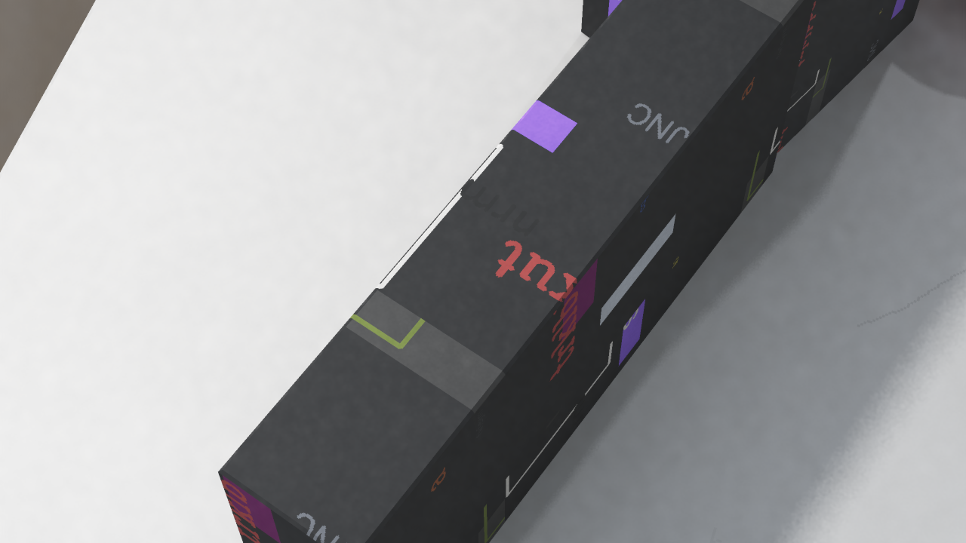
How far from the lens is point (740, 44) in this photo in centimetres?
43.4

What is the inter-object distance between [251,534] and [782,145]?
0.21m

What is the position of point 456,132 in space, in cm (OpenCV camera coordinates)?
(-0.8, -4.1, 53.1)

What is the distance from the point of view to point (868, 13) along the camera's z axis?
0.51m

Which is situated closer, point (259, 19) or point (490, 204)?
point (490, 204)

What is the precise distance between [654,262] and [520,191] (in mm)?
57

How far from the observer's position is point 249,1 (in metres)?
0.56

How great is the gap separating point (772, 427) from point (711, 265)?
52mm

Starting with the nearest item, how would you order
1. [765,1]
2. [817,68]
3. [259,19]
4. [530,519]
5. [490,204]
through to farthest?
[490,204]
[765,1]
[530,519]
[817,68]
[259,19]

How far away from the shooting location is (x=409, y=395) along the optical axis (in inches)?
15.32

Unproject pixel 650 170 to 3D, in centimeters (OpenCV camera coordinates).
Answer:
(3.9, -2.3, 41.7)

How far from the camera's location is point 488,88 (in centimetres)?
53.8

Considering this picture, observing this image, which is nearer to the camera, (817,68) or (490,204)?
(490,204)

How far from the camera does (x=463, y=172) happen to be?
1.718 feet

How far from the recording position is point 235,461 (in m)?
0.38

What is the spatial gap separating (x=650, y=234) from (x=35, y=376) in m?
0.18

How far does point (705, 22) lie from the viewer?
43.7 cm

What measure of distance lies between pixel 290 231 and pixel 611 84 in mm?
126

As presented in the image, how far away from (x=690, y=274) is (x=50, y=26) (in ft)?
2.00

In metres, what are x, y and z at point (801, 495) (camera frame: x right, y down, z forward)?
(0.084, 0.059, 0.474)

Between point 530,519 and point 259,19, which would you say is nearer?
point 530,519

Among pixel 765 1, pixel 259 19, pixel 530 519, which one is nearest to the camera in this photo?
pixel 765 1

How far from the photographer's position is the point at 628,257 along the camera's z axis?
1.411 ft
